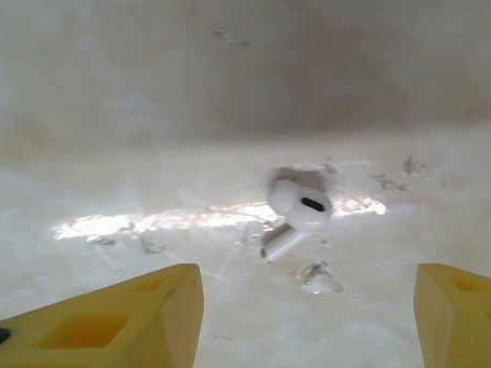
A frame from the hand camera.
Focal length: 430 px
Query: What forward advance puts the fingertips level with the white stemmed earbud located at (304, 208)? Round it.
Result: 5 cm
